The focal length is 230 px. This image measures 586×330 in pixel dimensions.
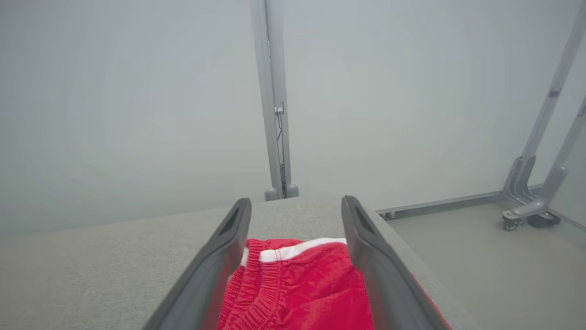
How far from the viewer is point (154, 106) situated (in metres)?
0.577

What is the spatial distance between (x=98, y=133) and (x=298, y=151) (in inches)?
21.57

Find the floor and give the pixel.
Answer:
[480,256]

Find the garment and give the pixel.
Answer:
[298,284]

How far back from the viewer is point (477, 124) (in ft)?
2.430

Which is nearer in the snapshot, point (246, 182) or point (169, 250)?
point (169, 250)

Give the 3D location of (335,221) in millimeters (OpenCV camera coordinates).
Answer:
(67, 61, 357)

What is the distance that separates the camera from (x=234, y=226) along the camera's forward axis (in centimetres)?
8.6

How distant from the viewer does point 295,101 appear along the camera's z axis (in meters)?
0.630

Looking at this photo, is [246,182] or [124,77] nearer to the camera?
[124,77]

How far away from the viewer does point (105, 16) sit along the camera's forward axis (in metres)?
0.470

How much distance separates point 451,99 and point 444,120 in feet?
0.211

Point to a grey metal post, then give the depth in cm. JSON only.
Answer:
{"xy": [274, 114], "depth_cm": 64.1}

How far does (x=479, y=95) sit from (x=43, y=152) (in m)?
1.286

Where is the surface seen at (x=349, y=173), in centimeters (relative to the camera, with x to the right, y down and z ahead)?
(19.1, -3.5, 76.8)

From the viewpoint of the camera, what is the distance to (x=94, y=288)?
260 millimetres

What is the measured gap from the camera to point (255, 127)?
64.5 cm

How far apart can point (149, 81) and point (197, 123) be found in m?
0.146

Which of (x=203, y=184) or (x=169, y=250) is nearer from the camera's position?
(x=169, y=250)

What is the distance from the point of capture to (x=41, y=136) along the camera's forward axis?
56.5 centimetres
